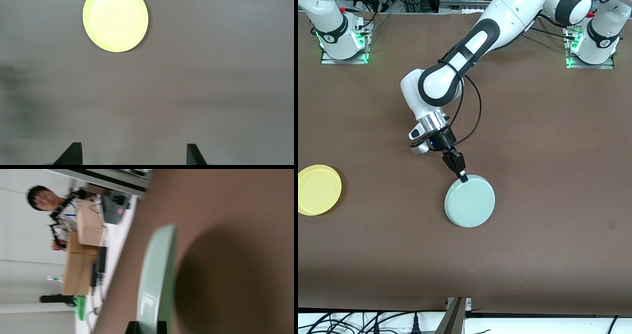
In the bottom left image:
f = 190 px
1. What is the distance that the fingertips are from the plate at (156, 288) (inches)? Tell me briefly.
The Euclidean distance from the gripper fingertips to the plate at (156, 288) is 1.6in.
